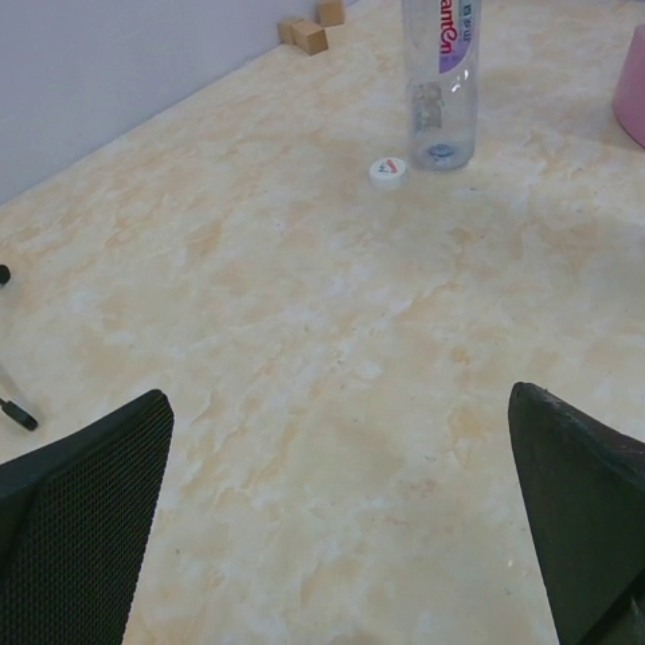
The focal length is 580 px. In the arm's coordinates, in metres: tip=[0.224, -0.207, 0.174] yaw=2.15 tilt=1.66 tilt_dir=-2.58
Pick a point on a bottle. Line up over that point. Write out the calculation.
Bottle: pixel (452, 32)
Spot straight below the gripper: (413, 615)
Error right in the picture ≈ 0.069 m
Error up in the picture ≈ 0.336 m
Picture right, in the arm's axes = (cos(yaw), sin(yaw)) = (cos(2.15), sin(2.15)) = (-0.547, 0.837)
Picture up, in the arm's axes = (-sin(yaw), cos(yaw)) = (-0.837, -0.547)
Move = error right × picture right + error up × picture up = 0.069 × (-0.547, 0.837) + 0.336 × (-0.837, -0.547) = (-0.319, -0.126) m
Goal = tip + move = (0.224, -0.207) + (-0.319, -0.126) = (-0.095, -0.333) m
Distance to move = √((-0.319)² + (-0.126)²) = 0.343 m
Lined up to begin with (within 0.02 m)? 0.343 ≥ 0.02, so no
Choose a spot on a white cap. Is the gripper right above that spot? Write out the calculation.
White cap: pixel (389, 168)
Spot straight below the gripper: (413, 615)
Error right in the picture ≈ 0.011 m (as if seen from straight overhead; perspective puts the point's pixel left of the landing spot)
Error up in the picture ≈ 0.350 m
Picture right, in the arm's axes = (cos(yaw), sin(yaw)) = (cos(2.15), sin(2.15)) = (-0.547, 0.837)
Picture up, in the arm's axes = (-sin(yaw), cos(yaw)) = (-0.837, -0.547)
Move = error right × picture right + error up × picture up = 0.011 × (-0.547, 0.837) + 0.350 × (-0.837, -0.547) = (-0.299, -0.182) m
Goal = tip + move = (0.224, -0.207) + (-0.299, -0.182) = (-0.075, -0.389) m
Distance to move = √((-0.299)² + (-0.182)²) = 0.350 m
Lined up (within 0.02 m)? 0.350 ≥ 0.02, so no
